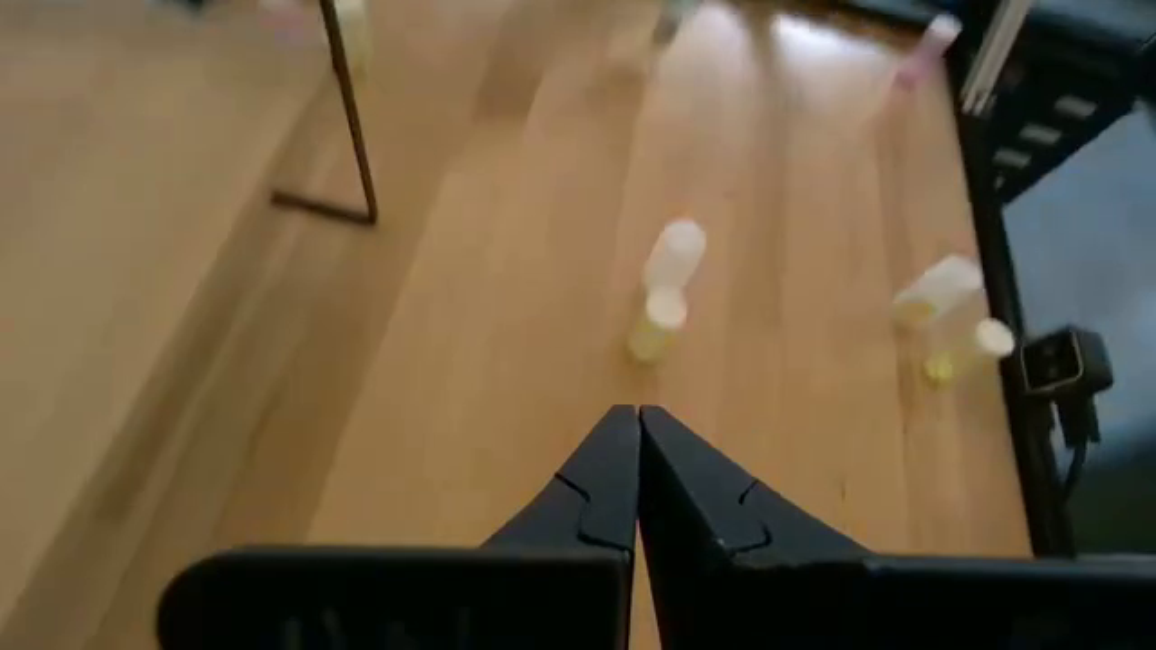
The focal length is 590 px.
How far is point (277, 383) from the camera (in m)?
0.369
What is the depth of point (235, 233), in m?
0.250
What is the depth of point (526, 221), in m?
0.461
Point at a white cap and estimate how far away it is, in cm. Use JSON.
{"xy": [994, 334], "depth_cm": 41.0}
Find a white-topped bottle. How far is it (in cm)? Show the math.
Location: (680, 246)
Edges: (654, 247), (696, 268)
Size in pixels = √((696 - 654)² + (268 - 247)²) = 47 px
Actual size ≈ 3.2 cm
Depth = focal length · actual size / size in pixels = 590 · 3.2 / 47 = 40.2 cm
